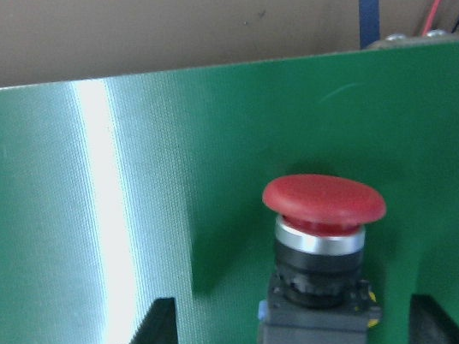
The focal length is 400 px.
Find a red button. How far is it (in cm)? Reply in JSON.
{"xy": [326, 205], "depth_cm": 12.8}
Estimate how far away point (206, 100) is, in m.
0.146
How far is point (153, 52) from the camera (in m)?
0.215
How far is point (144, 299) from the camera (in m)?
0.159
